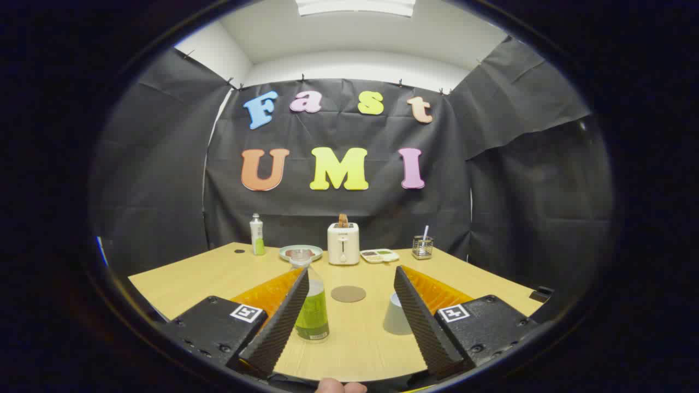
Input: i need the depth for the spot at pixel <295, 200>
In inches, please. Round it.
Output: Its depth is about 37 inches.
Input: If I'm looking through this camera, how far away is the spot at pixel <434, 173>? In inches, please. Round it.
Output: The depth is 41 inches.
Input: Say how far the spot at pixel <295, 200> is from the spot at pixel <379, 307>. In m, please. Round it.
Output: My estimate is 0.77 metres.
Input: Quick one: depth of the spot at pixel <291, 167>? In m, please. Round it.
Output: The spot at pixel <291, 167> sits about 0.95 metres away.
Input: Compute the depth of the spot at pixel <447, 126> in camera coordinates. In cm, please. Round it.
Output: Maybe 105 centimetres.
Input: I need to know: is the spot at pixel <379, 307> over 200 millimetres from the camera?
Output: Yes
